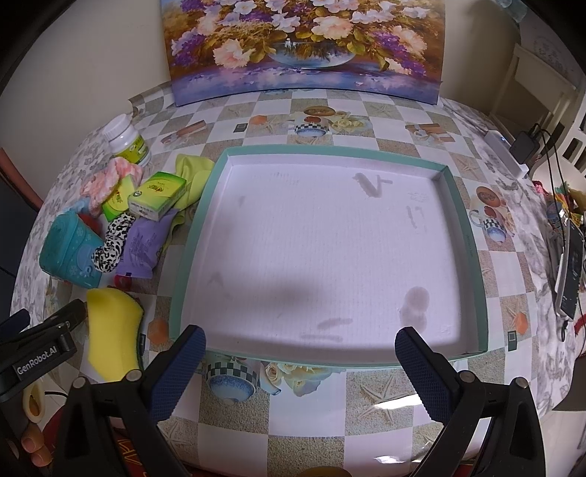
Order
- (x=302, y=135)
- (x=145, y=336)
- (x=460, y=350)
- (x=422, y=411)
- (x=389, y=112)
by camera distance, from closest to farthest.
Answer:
(x=422, y=411) → (x=460, y=350) → (x=145, y=336) → (x=302, y=135) → (x=389, y=112)

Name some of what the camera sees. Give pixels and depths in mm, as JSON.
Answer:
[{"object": "teal-rimmed tray", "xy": [470, 236], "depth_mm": 193}, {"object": "tablecloth", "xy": [309, 425], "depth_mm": 145}]

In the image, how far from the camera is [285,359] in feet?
0.564

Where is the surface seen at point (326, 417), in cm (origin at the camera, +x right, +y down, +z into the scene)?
(2.8, 15.1, 14.8)

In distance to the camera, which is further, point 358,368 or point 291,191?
point 291,191

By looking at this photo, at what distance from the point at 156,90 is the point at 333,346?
2.186 ft

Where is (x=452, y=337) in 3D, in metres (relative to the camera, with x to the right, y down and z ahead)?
(0.158, 0.093, 0.169)

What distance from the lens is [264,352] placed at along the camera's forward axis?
17.9cm

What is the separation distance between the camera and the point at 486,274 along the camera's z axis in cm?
19.7

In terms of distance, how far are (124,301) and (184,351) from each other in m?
0.154

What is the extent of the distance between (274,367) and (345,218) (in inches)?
6.50

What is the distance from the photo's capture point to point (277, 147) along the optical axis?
265 millimetres

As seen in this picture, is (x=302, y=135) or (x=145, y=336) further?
(x=302, y=135)

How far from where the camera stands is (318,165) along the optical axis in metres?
0.279

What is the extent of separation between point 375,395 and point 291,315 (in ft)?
0.352

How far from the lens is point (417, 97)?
374 millimetres

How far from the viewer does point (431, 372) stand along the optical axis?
62 millimetres

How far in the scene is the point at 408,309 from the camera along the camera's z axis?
0.188 m
